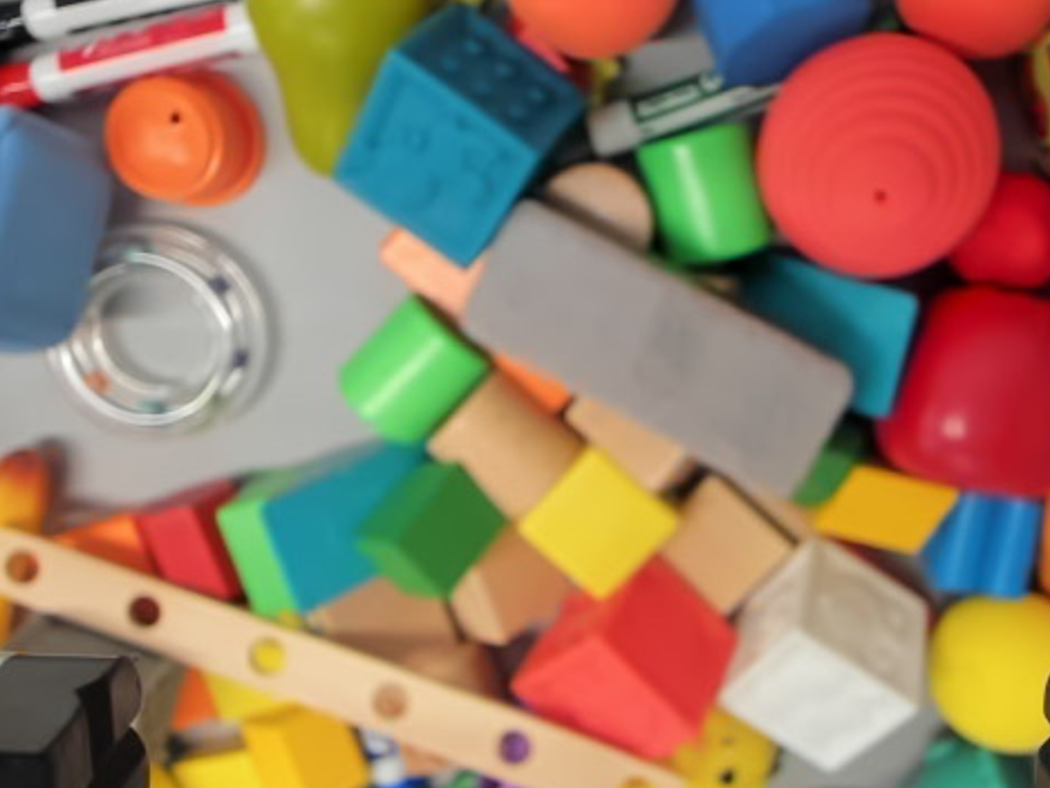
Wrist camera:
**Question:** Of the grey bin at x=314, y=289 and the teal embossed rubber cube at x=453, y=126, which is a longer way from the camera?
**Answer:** The grey bin.

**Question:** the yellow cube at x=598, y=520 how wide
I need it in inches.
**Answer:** 1.8 in.

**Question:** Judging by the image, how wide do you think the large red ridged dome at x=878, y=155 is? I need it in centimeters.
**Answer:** 7.9 cm.

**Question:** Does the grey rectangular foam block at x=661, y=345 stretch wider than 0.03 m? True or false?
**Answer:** True.

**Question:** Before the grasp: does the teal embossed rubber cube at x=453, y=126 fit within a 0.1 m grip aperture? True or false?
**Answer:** True.

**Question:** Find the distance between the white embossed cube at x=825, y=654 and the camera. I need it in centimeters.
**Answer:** 40.7 cm.

